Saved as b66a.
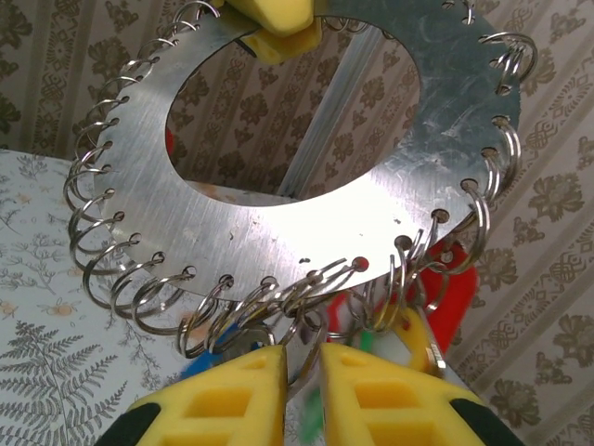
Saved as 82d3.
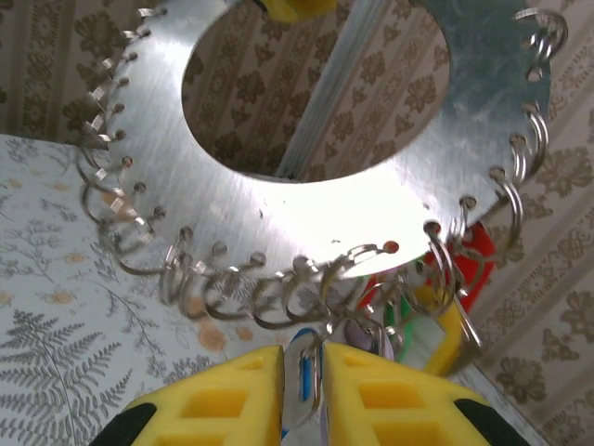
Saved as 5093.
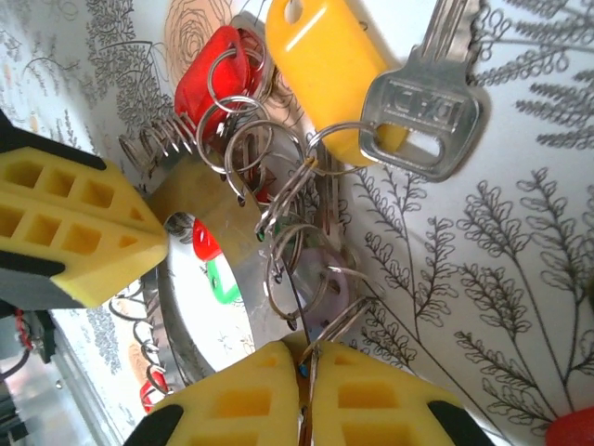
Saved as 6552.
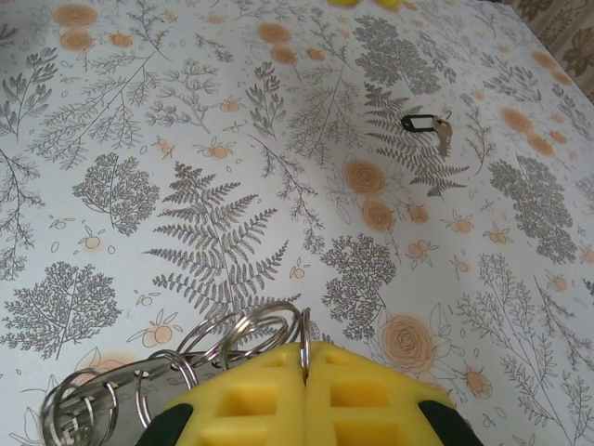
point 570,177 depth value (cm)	39.7
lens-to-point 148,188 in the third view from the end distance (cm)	10.8
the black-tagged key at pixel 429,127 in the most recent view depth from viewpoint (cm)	38.5
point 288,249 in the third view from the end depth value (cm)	9.6
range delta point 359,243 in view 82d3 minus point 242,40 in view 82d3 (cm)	-59.3
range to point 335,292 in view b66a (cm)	8.7
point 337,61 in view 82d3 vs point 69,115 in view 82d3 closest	point 69,115 in view 82d3
